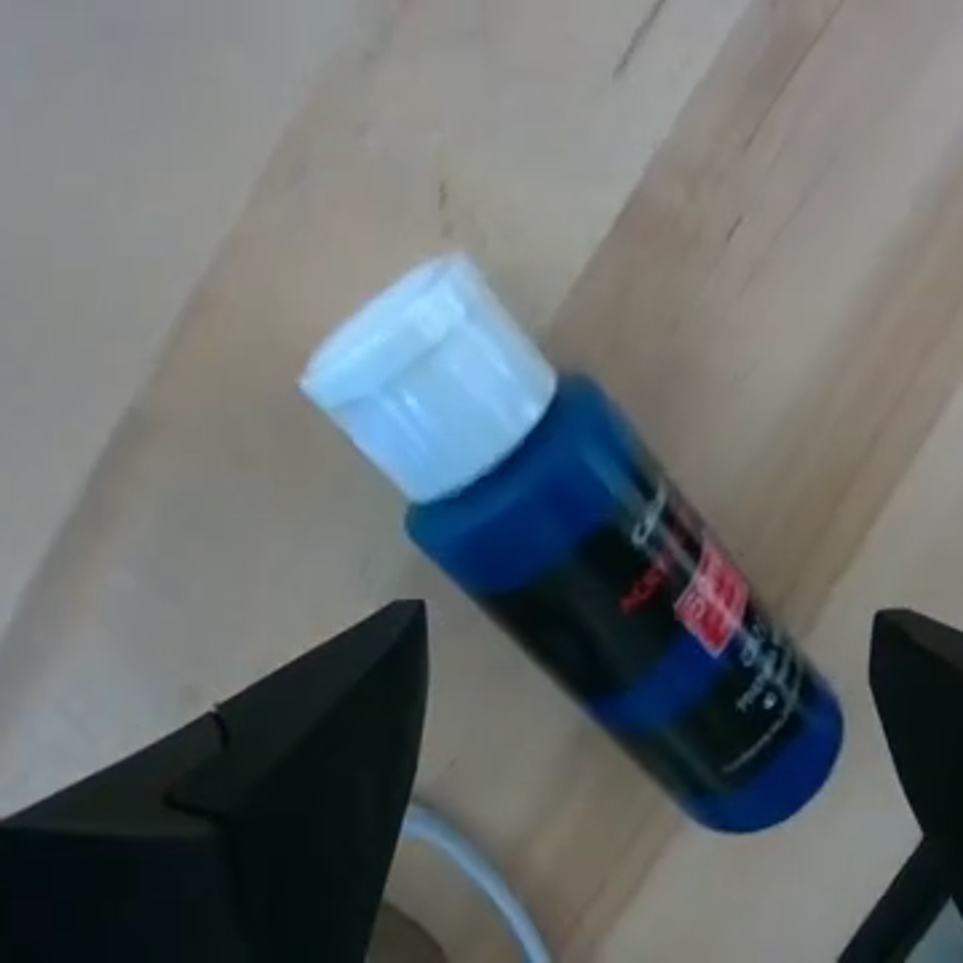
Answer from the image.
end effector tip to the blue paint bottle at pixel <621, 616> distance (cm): 0.9
